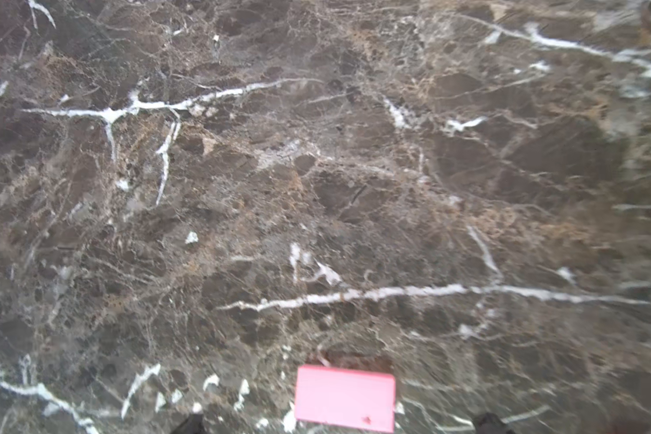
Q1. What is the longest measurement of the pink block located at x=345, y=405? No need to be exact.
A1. ~6cm

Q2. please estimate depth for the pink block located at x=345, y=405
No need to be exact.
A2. ~18cm

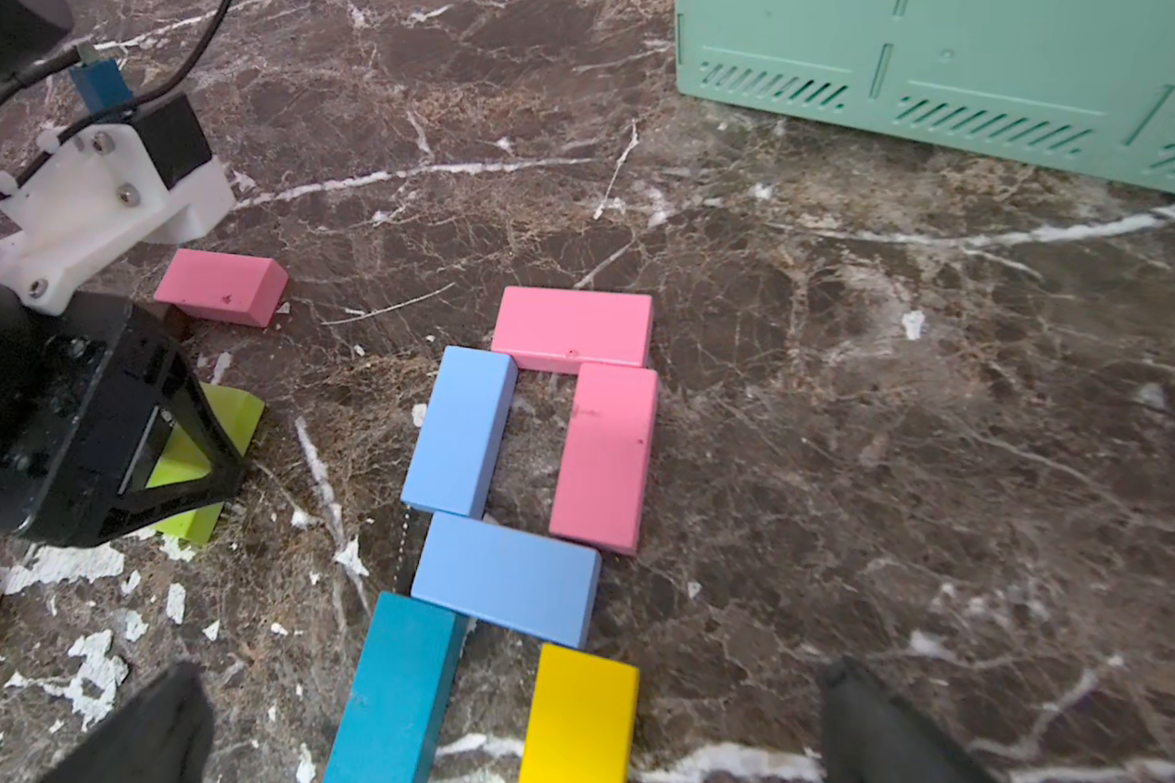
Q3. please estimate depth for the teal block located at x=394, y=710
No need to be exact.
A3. ~20cm

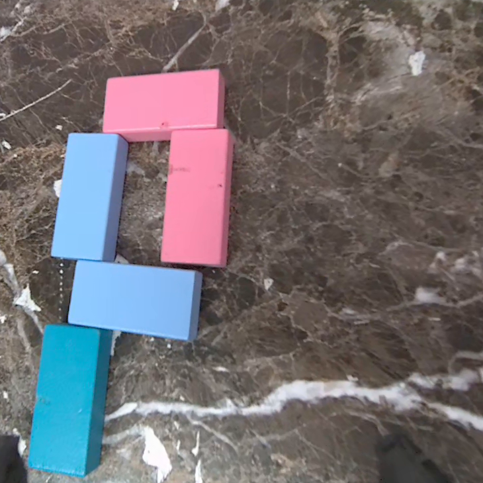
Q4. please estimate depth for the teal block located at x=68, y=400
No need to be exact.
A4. ~21cm

